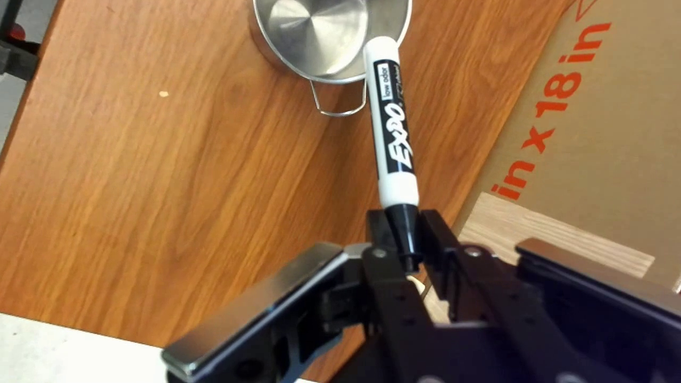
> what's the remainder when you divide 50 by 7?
the remainder is 1, since 7 times 7 is 49.
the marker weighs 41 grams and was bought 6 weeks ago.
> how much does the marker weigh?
41 grams
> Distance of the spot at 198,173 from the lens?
About 11.2 inches.
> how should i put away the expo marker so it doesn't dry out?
push the cap on until it clicks and store it lying flat.
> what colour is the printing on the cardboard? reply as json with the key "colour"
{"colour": "red"}
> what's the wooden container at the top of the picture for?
it's metal, not wooden
